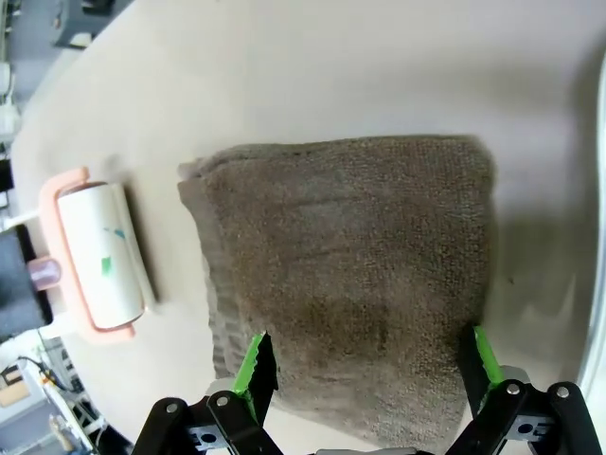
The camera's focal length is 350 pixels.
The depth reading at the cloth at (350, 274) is 15.5 centimetres.
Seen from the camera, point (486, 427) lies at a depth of 6.6 centimetres.
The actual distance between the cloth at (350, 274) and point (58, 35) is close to 180.9 centimetres.
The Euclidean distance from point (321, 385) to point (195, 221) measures 11.7 centimetres.
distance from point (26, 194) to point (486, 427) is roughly 63.4 centimetres
